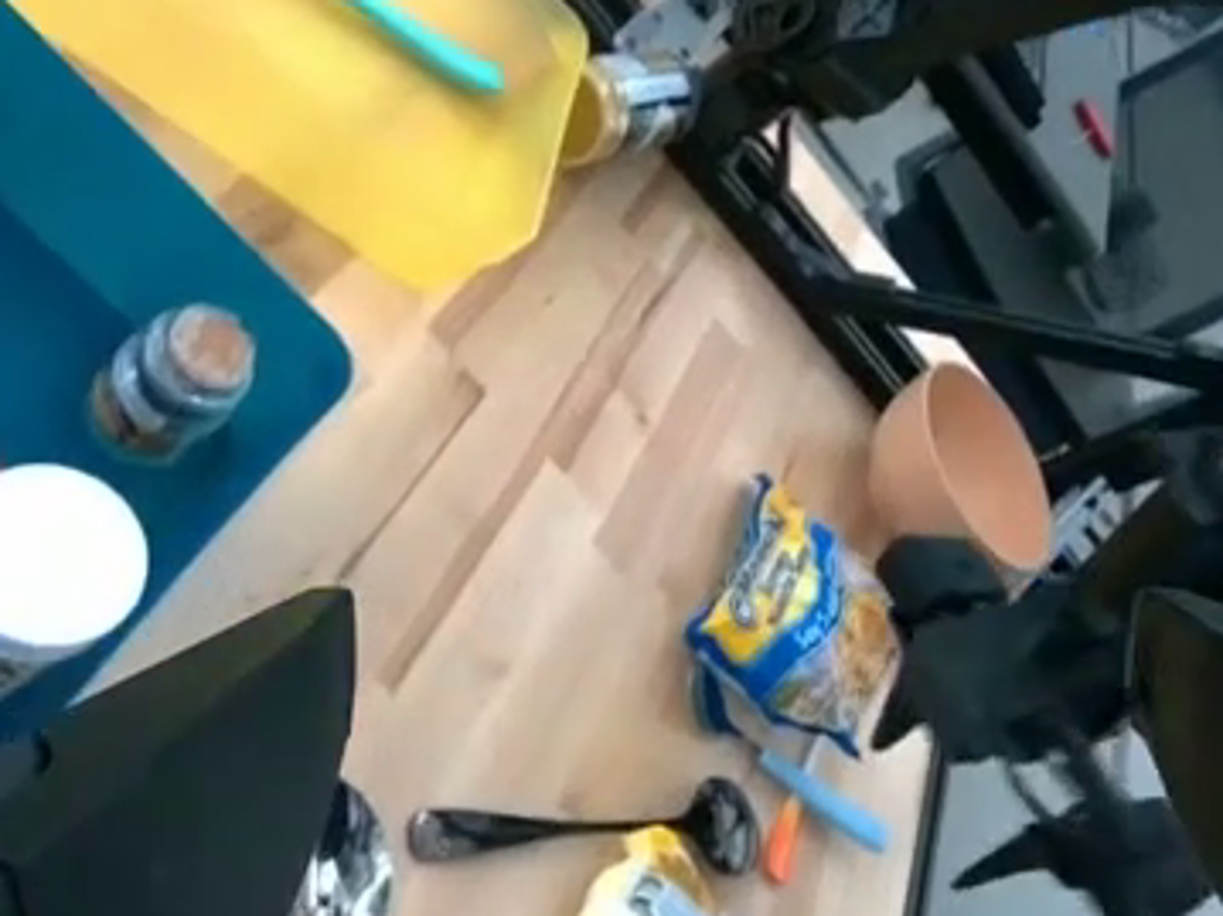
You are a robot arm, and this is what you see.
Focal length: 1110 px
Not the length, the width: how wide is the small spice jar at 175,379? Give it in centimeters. Something like 4.0 centimeters.
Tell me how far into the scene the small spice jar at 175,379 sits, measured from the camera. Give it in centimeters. Somewhere near 35.8 centimeters.
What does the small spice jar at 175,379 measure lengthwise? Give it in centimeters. Approximately 6.0 centimeters.
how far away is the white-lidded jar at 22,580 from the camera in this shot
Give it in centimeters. Estimated at 24.8 centimeters.
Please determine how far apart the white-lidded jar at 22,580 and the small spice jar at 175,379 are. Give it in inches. Around 4.8 inches, point to point.
